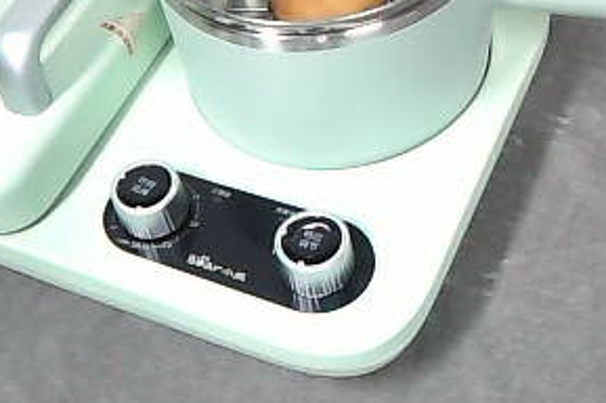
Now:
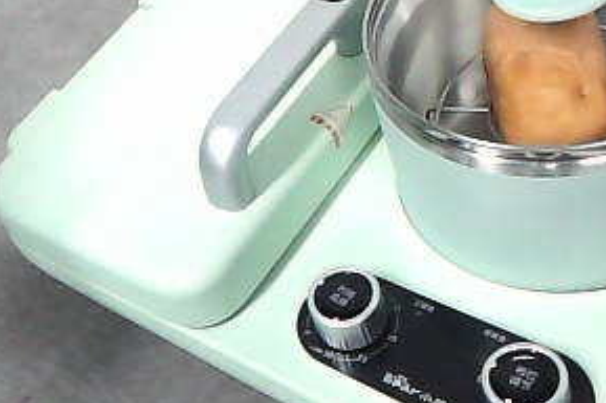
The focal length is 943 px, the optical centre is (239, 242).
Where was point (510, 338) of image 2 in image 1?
[298, 211]
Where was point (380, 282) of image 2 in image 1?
[180, 174]
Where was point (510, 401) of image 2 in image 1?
[301, 262]
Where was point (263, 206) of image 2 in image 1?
[60, 111]
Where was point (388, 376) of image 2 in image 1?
[192, 258]
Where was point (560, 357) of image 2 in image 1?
[342, 221]
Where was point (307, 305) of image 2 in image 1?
[111, 201]
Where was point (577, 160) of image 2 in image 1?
[343, 32]
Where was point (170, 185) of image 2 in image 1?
out of view
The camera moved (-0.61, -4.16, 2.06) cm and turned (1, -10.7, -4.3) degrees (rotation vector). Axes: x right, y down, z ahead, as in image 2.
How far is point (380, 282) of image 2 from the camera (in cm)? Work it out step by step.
Match in image 1: (180, 174)
Lens distortion: small
With the camera's turn undone = (180, 174) rotated by (-1, 10.7, 4.3) degrees = (361, 193)
Shift in y = 193 - 282 = -89 px
Pixels from centre = 193 - 242 = -49 px
Depth = (focal length × move down - pixels from centre × move ahead) / shift = (943 × (-4.16) - (-49) × 2.06) / (-89) = (-3922.88 - (-100.94)) / (-89) = -3821.94 / (-89) = 42.9 cm
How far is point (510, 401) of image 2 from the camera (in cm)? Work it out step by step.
Match in image 1: (301, 262)
Lens distortion: small
With the camera's turn undone = (301, 262) rotated by (-1, 10.7, 4.3) degrees = (480, 291)
Shift in y = 291 - 401 = -110 px
Pixels from centre = 291 - 242 = 49 px
Depth = (focal length × move down - pixels from centre × move ahead) / shift = (943 × (-4.16) - 49 × 2.06) / (-110) = (-3922.88 - 100.94) / (-110) = -4023.82 / (-110) = 36.6 cm
